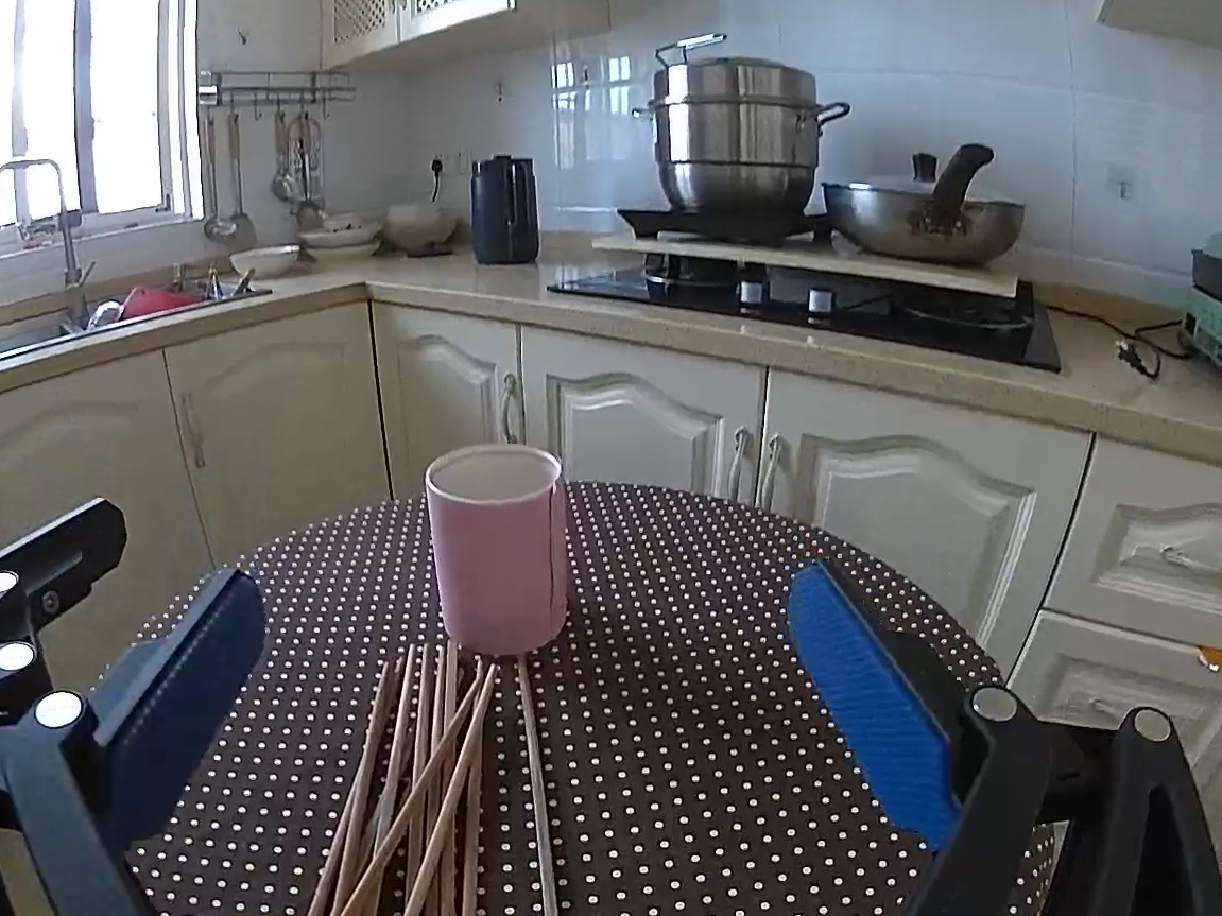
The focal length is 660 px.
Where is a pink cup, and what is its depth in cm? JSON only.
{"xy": [497, 543], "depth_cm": 35.5}
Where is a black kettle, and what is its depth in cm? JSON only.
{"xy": [505, 225], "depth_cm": 135.1}
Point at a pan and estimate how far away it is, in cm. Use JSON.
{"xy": [922, 225], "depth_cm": 70.0}
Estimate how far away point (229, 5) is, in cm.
141.6
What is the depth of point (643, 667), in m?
0.36
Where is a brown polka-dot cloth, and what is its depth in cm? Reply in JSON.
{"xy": [683, 740], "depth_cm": 30.3}
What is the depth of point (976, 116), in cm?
90.7
